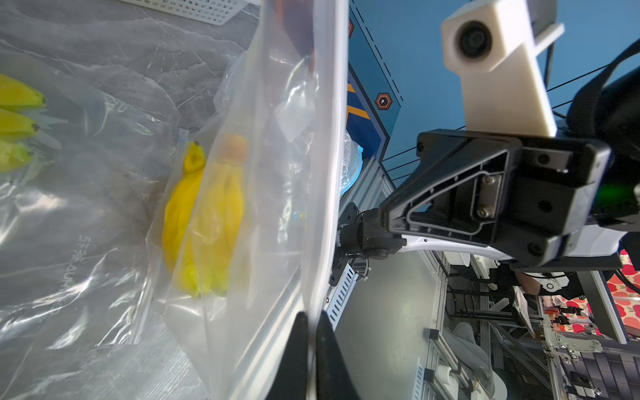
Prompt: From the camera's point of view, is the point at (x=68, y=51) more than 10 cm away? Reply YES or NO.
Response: YES

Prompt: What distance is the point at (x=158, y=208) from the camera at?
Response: 30.3 cm

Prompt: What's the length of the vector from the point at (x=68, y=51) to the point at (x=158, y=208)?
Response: 20.7 cm

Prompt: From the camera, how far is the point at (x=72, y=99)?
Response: 26.8 cm

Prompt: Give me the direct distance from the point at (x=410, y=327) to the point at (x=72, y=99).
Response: 82.3 cm

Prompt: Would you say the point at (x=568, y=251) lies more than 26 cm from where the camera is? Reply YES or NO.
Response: NO

